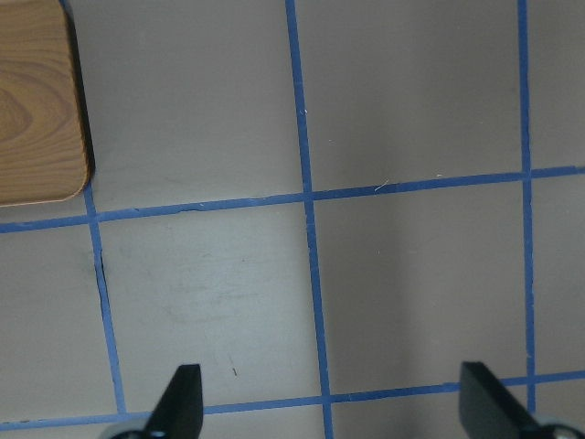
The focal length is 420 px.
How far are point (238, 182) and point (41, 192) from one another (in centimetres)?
21.5

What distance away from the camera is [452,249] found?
473 millimetres

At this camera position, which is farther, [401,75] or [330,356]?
[330,356]

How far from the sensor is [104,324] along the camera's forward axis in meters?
0.48

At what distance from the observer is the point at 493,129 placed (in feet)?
1.50

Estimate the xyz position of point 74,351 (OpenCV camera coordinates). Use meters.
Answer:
(-0.257, 0.154, 0.488)

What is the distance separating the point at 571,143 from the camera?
0.46 meters

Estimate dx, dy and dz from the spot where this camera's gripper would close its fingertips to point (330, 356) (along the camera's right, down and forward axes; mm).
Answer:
(27, 100, 328)

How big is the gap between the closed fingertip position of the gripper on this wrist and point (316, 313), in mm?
326

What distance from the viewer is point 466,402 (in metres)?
0.14

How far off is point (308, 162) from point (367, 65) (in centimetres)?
12.0

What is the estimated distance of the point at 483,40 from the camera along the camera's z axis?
44.5 centimetres

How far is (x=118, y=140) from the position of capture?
18.06 inches

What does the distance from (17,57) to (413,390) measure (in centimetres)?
57.2

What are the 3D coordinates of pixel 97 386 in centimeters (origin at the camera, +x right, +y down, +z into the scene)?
(-23.3, 19.6, 49.3)

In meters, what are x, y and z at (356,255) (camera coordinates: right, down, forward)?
(0.068, 0.041, 0.474)

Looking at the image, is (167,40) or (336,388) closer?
(167,40)

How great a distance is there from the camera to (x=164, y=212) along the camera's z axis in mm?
468

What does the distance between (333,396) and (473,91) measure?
37.7 cm

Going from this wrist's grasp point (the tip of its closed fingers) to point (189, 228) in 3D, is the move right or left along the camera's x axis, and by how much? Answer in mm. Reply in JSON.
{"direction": "left", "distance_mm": 131}

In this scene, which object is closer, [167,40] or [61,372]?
[167,40]

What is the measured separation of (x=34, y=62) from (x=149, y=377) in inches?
14.52

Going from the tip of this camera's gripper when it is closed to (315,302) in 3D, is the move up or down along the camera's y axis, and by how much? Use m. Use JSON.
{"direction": "down", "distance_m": 0.036}

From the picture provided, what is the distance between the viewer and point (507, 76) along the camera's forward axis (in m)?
0.45

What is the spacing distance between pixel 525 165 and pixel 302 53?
0.889 feet
